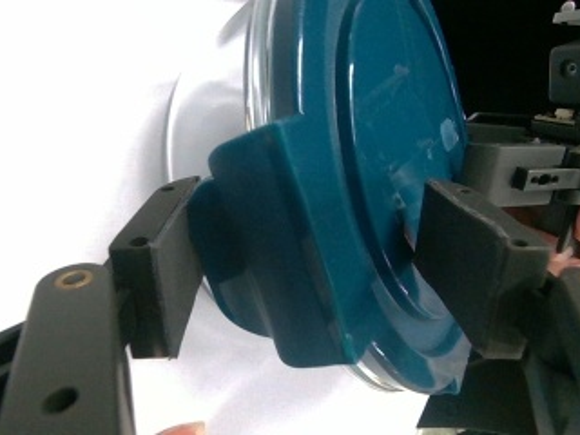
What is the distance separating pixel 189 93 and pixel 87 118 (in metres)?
0.043

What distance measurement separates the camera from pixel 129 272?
73mm

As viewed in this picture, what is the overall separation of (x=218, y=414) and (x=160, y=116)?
109mm

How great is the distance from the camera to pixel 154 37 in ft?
0.507

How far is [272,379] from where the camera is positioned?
156 mm

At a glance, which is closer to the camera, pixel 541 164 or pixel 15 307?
pixel 15 307

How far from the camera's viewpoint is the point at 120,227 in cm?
12.6

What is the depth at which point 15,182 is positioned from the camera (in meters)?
0.106

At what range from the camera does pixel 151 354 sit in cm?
7.8

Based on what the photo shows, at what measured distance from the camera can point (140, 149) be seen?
5.40 inches

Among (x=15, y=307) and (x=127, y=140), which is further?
(x=127, y=140)

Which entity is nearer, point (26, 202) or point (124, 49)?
point (26, 202)

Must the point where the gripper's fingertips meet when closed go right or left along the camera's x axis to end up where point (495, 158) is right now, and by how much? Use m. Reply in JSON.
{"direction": "right", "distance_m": 0.070}

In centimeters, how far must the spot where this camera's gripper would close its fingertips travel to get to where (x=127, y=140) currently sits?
6.9

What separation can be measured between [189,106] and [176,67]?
19 millimetres

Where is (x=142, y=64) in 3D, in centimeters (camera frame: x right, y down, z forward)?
(-5.5, -5.8, 14.7)

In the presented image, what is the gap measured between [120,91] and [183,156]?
31mm

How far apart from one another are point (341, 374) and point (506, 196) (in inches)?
4.29

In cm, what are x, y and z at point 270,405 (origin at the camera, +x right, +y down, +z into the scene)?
(-0.7, 7.3, 15.2)

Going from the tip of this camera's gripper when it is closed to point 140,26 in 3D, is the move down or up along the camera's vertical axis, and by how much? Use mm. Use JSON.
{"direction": "up", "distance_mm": 69}

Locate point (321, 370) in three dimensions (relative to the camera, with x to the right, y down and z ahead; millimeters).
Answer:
(15, 70, 180)

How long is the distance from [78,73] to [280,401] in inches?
5.51

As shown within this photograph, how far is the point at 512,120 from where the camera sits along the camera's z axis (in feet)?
0.849

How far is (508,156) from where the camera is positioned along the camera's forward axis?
0.141 metres

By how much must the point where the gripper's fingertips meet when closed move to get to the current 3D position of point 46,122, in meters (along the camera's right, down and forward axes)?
(-0.076, -0.024, 0.008)
